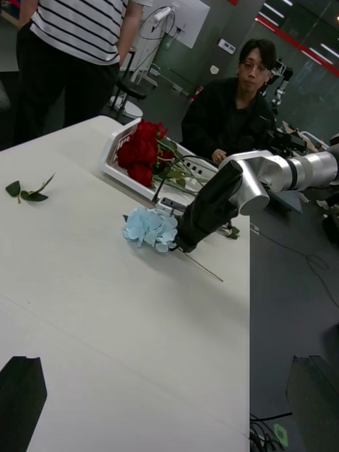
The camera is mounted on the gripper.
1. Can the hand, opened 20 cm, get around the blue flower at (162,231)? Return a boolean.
true
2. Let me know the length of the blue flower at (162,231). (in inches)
5.0 in
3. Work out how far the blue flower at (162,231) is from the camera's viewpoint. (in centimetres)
64.6 cm
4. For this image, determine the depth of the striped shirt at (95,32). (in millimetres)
1093 mm
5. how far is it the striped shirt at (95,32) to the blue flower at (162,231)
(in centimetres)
94.6 cm
